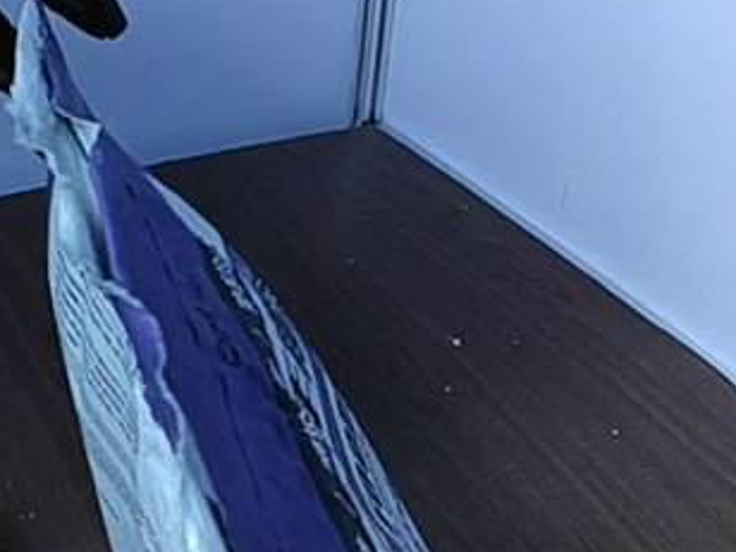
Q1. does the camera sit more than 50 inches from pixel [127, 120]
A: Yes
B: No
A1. B

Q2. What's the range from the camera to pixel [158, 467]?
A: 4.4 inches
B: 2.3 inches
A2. A

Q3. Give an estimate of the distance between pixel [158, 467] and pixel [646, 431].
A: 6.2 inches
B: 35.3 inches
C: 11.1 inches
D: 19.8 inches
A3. D

